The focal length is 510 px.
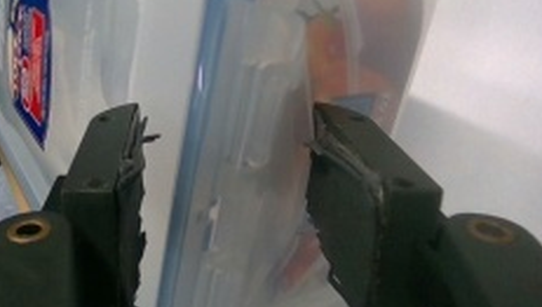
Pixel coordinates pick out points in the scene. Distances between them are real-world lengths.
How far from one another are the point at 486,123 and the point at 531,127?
0.01 meters

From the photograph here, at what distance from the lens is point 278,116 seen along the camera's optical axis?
0.302 feet

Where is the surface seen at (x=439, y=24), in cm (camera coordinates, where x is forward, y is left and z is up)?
(18.8, -5.8, 4.5)

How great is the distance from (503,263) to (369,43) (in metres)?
0.06

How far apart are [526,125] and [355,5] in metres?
0.08

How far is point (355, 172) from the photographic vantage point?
0.272 ft

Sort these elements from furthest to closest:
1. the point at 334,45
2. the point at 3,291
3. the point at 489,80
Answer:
the point at 489,80 > the point at 334,45 > the point at 3,291

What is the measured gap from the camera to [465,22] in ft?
0.60

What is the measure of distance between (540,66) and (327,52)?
3.68 inches

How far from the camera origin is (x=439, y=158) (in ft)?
0.56

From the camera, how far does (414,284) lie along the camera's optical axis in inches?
3.14

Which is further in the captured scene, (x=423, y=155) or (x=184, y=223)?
(x=423, y=155)

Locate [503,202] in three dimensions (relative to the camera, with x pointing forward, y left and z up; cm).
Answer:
(15.5, -6.3, -1.3)

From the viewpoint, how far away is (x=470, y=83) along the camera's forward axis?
6.84 inches

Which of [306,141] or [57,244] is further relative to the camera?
[306,141]

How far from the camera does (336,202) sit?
0.09 meters

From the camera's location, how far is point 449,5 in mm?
189

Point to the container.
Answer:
[156,12]
